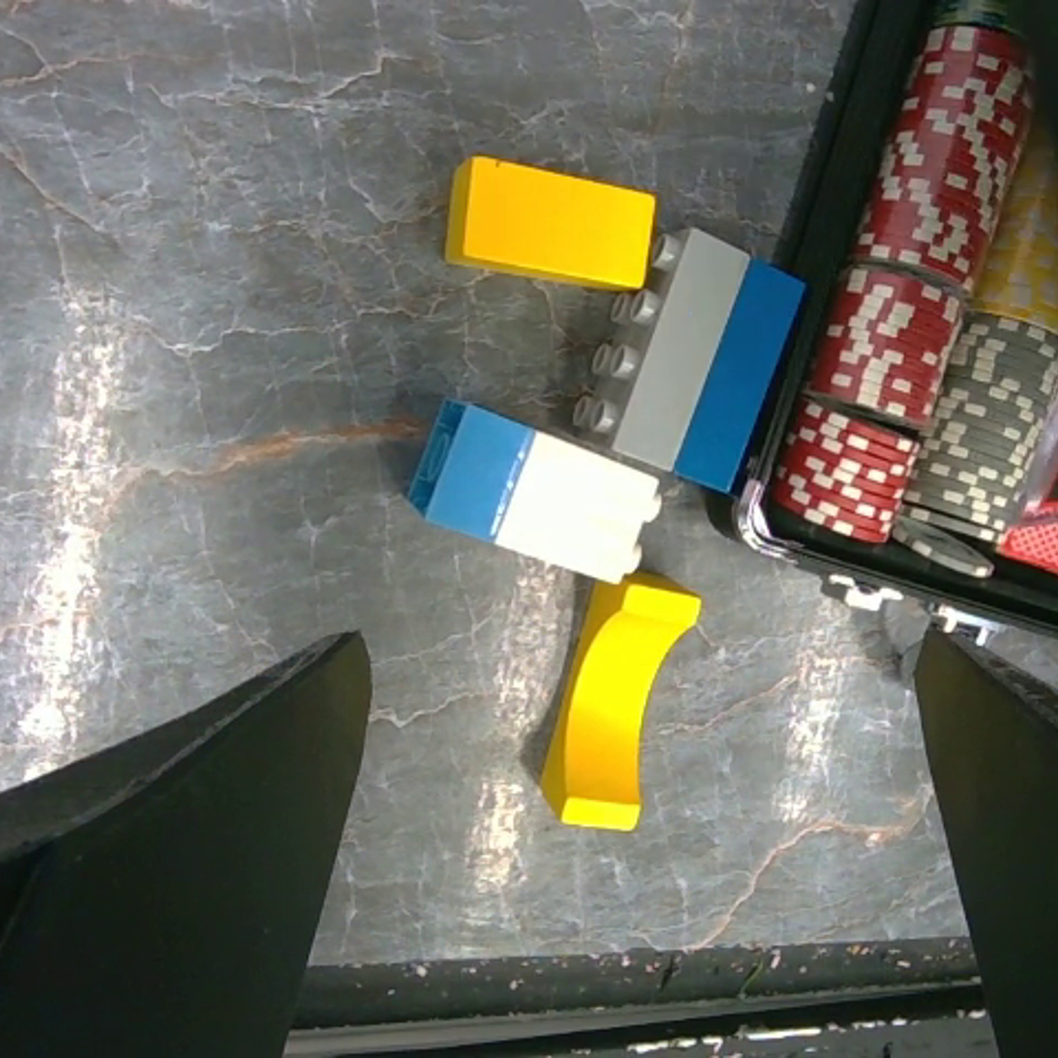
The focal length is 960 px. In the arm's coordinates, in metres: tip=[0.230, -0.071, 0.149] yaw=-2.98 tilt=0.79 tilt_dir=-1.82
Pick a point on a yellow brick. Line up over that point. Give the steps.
Yellow brick: pixel (545, 225)
Spot straight below the gripper: (490, 538)
Gap right in the image ≈ 0.017 m
Gap up in the image ≈ 0.080 m
Image right, in the arm's axes = (cos(yaw), sin(yaw)) = (cos(-2.98), sin(-2.98)) = (-0.987, -0.161)
Image up, in the arm's axes = (-sin(yaw), cos(yaw)) = (0.161, -0.987)
Move = gap right · image right + gap up · image up = 0.017 · (-0.987, -0.161) + 0.080 · (0.161, -0.987) = (-0.004, -0.082) m
Target = tip + move = (0.230, -0.071) + (-0.004, -0.082) = (0.226, -0.153) m
Distance to move = √((-0.004)² + (-0.082)²) = 0.082 m
Lined up before moving (within 0.02 m)? 0.082 ≥ 0.02, so no
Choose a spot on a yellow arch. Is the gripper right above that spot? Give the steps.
Yellow arch: pixel (642, 611)
Spot straight below the gripper: (490, 538)
Gap right in the image ≈ 0.046 m
Gap up in the image ≈ -0.027 m
Image right, in the arm's axes = (cos(yaw), sin(yaw)) = (cos(-2.98), sin(-2.98)) = (-0.987, -0.161)
Image up, in the arm's axes = (-sin(yaw), cos(yaw)) = (0.161, -0.987)
Move = gap right · image right + gap up · image up = 0.046 · (-0.987, -0.161) + (-0.027) · (0.161, -0.987) = (-0.050, 0.019) m
Target = tip + move = (0.230, -0.071) + (-0.050, 0.019) = (0.180, -0.052) m
Distance to move = √((-0.050)² + 0.019²) = 0.053 m
Lined up (within 0.02 m)? 0.053 ≥ 0.02, so no
